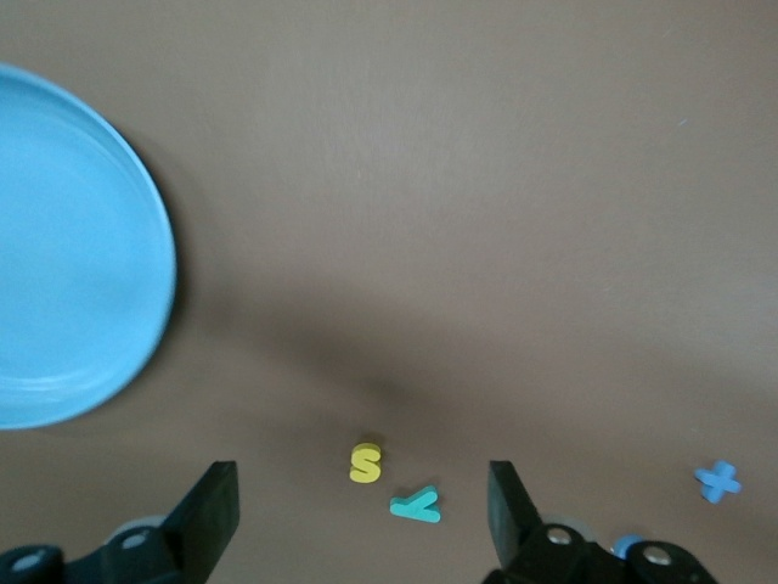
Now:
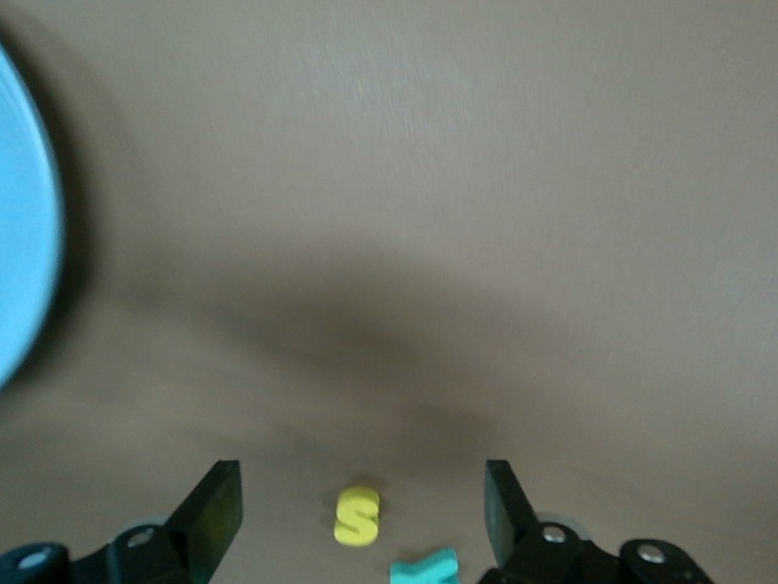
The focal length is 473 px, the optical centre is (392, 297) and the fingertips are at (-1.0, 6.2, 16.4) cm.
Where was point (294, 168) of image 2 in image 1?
[317, 228]
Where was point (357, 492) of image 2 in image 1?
[365, 446]
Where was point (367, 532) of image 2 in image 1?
[373, 472]
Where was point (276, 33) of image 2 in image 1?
[304, 142]
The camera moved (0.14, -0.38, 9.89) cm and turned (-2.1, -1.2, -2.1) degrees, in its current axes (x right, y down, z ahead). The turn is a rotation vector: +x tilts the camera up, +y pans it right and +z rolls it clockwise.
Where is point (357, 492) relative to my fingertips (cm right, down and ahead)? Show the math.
Match in image 1: (365, 446)
Lens distortion: small
Without the rotation = (365, 446) rotated by (2.1, 1.2, 2.1) degrees = (370, 426)
Shift in y = 426 − 492 = -66 px
Pixels from centre = 426 − 297 = 129 px
Depth = (focal length × move down − pixels from centre × move ahead) / shift = (473 × (-0.38) − 129 × 9.89) / (-66) = (-179.74 − 1275.81) / (-66) = -1455.55 / (-66) = 22.1 cm
Right of the camera = (x − centre x) × depth / focal length = (357 − 392) × 22.1 / 473 = -1.6 cm
Down from the camera = (y − centre y) × depth / focal length = (492 − 297) × 22.1 / 473 = 9.1 cm
Offset = (right, down, depth) − fingertips = (-1.6, 9.1, 22.1) − (-1.0, 6.2, 16.4) = (-0.6, 2.9, 5.7) cm
Would the fingertips close on that exact spot? no
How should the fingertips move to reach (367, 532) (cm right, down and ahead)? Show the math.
Match in image 1: (373, 472)
Lens distortion: small
Without the rotation = (373, 472) rotated by (2.1, 1.2, 2.1) degrees = (377, 452)
Shift in y = 452 − 532 = -80 px
Pixels from centre = 452 − 297 = 155 px
Depth = (focal length × move down − pixels from centre × move ahead) / shift = (473 × (-0.38) − 155 × 9.89) / (-80) = (-179.74 − 1532.95) / (-80) = -1712.69 / (-80) = 21.4 cm
Right of the camera = (x − centre x) × depth / focal length = (367 − 392) × 21.4 / 473 = -1.1 cm
Down from the camera = (y − centre y) × depth / focal length = (532 − 297) × 21.4 / 473 = 10.6 cm
Offset = (right, down, depth) − fingertips = (-1.1, 10.6, 21.4) − (-1.0, 6.2, 16.4) = (-0.1, 4.4, 5.0) cm
Would the fingertips close on that exact spot? no
